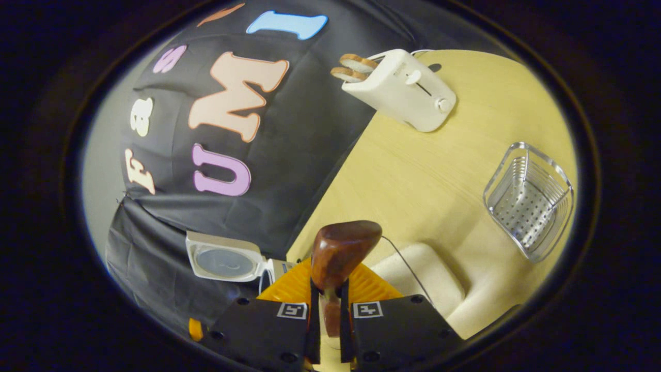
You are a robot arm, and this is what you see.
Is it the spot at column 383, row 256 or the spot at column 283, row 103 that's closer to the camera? The spot at column 383, row 256.
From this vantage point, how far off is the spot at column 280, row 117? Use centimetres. About 52.5 cm.
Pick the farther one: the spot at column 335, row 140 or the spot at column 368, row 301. The spot at column 335, row 140.
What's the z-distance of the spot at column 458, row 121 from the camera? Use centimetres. About 21.7 cm.
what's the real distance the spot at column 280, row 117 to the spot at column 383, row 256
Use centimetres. About 57.6 cm.
